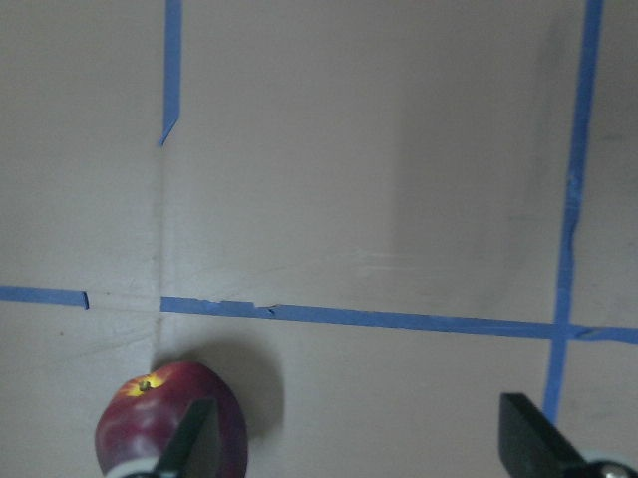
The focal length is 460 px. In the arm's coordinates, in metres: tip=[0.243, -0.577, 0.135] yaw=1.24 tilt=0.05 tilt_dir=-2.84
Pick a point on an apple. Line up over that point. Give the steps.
Apple: pixel (145, 412)
Spot straight below the gripper: (348, 320)
Gap right in the picture ≈ -0.110 m
Gap up in the picture ≈ -0.037 m
Picture right, in the arm's axes = (cos(yaw), sin(yaw)) = (cos(1.24), sin(1.24)) = (0.325, 0.946)
Picture up, in the arm's axes = (-sin(yaw), cos(yaw)) = (-0.946, 0.325)
Move = gap right · picture right + gap up · picture up = -0.110 · (0.325, 0.946) + (-0.037) · (-0.946, 0.325) = (-0.001, -0.116) m
Goal = tip + move = (0.243, -0.577) + (-0.001, -0.116) = (0.242, -0.693) m
Length of the move = √((-0.001)² + (-0.116)²) = 0.116 m
Lined up already (within 0.02 m)? 0.116 ≥ 0.02, so no
